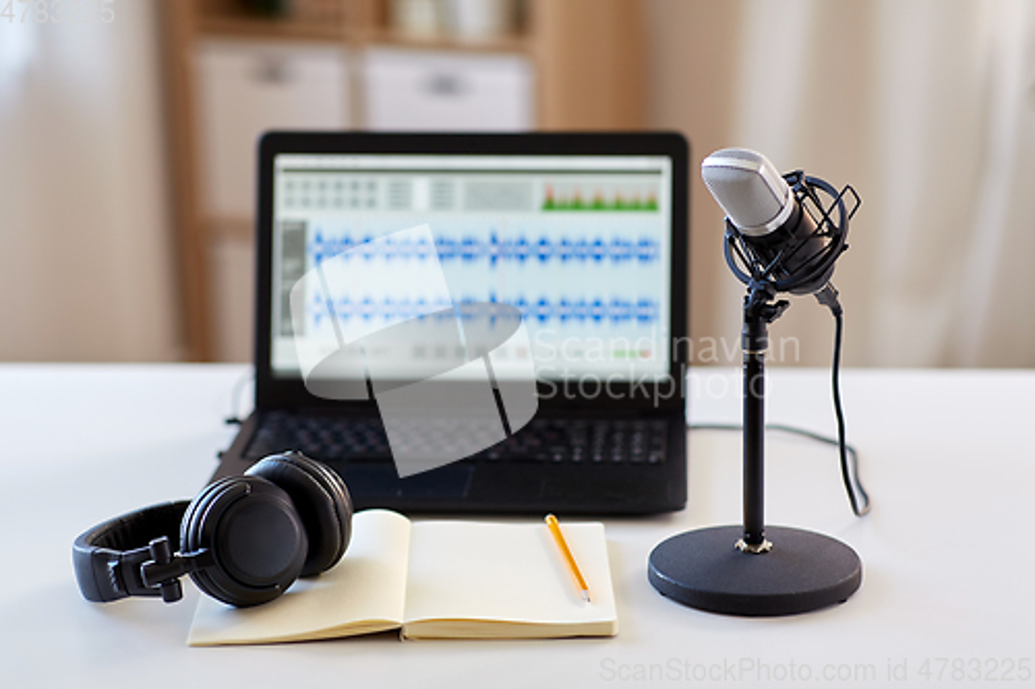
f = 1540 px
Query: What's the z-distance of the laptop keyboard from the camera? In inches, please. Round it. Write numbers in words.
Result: fifty-two inches
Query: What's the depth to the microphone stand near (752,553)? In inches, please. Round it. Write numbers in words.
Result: forty-three inches
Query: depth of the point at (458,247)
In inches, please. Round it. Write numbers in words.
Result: fifty-seven inches
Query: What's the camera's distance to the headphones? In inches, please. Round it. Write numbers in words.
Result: forty inches
